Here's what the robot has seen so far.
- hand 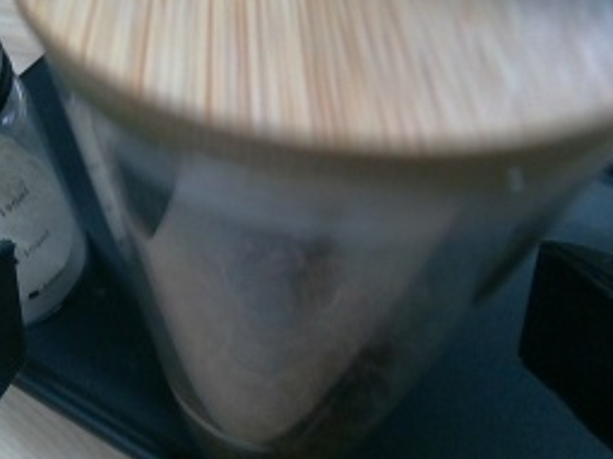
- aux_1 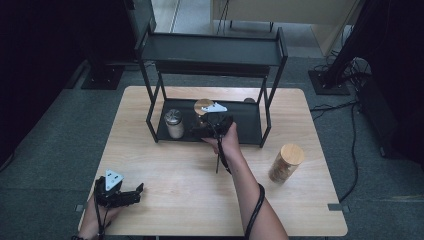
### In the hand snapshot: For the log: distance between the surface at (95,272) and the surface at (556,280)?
16.2 centimetres

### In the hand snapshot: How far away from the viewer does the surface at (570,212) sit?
23.8 centimetres

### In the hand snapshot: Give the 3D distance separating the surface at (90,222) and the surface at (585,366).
18.2 centimetres

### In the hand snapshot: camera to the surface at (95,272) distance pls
19.5 centimetres

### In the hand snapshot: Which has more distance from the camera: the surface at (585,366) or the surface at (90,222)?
the surface at (90,222)

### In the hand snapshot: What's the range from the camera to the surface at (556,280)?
8.7 centimetres

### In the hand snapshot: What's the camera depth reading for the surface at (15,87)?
13.0 centimetres

